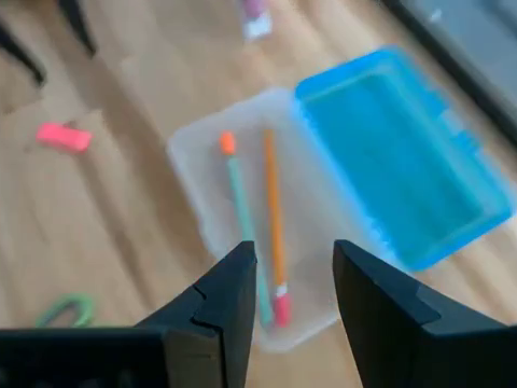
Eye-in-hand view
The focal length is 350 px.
Input: In top-left-origin pixel coordinates, would checking whether the y of the teal pencil located at 227,140 exceeds the y of the orange pencil located at 282,302 return true?
Output: no
Input: Which of right or left would make the claim 'the teal pencil located at 227,140 isn't on the gripper's ___' the truth, judging by the camera view?
Output: right
